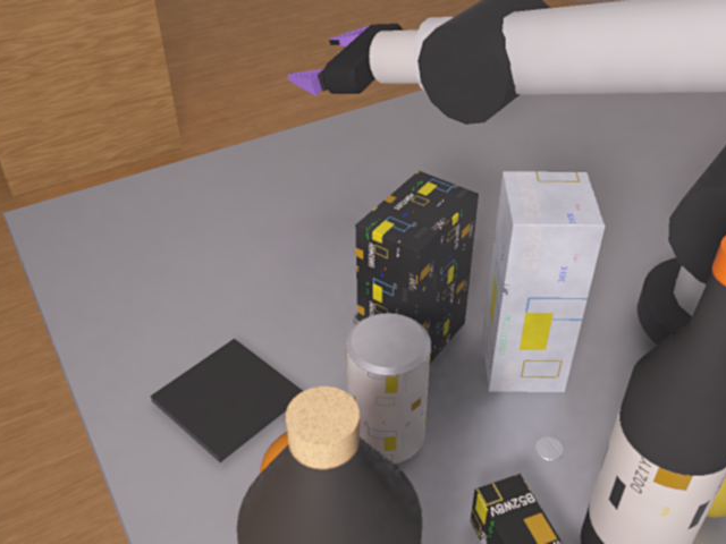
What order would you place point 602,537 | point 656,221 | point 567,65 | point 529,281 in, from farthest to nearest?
point 656,221 > point 567,65 > point 529,281 > point 602,537

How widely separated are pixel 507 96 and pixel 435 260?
0.220 meters

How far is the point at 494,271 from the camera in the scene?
70.2 cm

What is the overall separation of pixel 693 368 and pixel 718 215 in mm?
254

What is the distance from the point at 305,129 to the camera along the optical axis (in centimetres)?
107.9

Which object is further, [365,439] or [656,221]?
[656,221]

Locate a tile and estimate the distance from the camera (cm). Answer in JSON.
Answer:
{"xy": [226, 399], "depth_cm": 71.7}

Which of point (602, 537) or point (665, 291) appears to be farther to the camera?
point (665, 291)

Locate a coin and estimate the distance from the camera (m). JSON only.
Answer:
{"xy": [549, 449], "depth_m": 0.679}

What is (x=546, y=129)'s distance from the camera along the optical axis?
1074 mm

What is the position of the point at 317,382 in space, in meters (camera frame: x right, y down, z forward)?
(-0.043, 0.104, 0.742)

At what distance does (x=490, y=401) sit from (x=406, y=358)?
15.8 cm

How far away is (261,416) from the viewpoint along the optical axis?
70.2 cm

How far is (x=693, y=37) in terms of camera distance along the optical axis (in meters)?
0.631

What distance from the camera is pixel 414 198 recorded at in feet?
2.243

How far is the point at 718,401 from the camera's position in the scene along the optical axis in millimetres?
453

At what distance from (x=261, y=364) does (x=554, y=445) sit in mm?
277

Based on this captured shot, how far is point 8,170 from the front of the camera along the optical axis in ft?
6.950

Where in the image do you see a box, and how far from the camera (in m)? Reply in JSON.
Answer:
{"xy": [419, 256], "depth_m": 0.635}

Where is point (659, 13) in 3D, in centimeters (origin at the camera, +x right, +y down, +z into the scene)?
(24.9, -21.7, 65.8)
